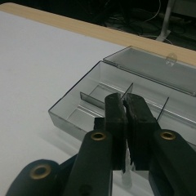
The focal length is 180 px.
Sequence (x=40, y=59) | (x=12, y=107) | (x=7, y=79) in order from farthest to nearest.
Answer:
(x=40, y=59), (x=7, y=79), (x=12, y=107)

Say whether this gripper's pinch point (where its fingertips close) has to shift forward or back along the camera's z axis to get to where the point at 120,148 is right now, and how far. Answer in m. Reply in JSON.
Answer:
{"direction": "back", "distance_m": 0.032}

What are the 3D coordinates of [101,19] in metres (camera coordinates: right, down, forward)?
(0.040, -0.811, 1.822)

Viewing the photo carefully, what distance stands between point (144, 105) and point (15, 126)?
0.758ft

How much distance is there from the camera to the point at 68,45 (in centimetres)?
41.0

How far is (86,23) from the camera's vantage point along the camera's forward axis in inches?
20.75

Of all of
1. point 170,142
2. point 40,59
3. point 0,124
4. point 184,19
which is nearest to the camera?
point 170,142

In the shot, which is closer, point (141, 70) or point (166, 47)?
point (141, 70)

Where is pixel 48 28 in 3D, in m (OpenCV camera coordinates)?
(-0.128, -0.183, 0.470)

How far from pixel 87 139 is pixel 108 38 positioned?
42.5 centimetres

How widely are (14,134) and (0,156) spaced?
0.033m

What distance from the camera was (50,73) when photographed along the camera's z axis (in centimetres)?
34.3

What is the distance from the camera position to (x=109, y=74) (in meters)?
0.300

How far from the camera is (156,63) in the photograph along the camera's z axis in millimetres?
339

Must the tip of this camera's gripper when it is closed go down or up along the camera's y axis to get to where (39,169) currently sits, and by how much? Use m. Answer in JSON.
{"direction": "down", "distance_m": 0.017}

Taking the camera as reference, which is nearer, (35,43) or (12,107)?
(12,107)

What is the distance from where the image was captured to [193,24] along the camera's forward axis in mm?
1802

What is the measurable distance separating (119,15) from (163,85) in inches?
76.00

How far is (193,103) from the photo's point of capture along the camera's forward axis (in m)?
0.249

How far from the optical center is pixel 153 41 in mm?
445

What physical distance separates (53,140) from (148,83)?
6.34 inches

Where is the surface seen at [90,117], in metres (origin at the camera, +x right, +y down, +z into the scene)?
(-0.011, 0.029, 0.266)

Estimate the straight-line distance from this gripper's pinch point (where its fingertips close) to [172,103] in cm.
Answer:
18.7

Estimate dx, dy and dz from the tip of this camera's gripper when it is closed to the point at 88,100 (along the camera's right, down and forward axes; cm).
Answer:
(-2.9, -0.2, 16.0)

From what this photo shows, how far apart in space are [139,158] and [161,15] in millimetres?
2115

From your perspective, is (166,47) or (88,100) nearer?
(88,100)

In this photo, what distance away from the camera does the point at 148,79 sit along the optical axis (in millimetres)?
264
